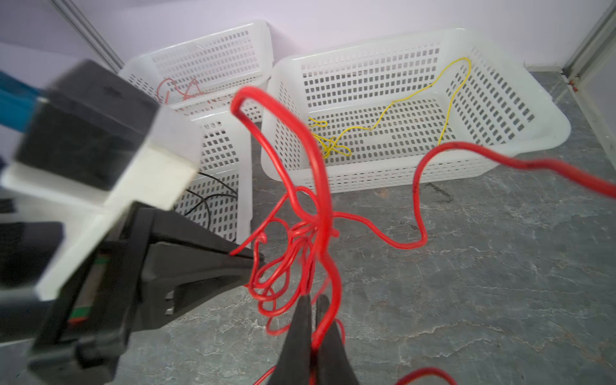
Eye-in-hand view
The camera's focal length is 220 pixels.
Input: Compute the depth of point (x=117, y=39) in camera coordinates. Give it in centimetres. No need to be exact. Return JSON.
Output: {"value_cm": 64}
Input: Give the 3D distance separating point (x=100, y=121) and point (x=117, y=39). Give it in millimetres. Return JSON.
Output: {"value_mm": 859}
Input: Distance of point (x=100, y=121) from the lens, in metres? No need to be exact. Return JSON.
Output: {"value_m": 0.06}
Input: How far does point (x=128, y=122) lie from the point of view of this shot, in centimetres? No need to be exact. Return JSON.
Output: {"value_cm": 7}
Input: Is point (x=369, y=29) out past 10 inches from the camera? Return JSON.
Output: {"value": true}
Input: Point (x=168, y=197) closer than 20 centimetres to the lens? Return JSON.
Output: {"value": true}
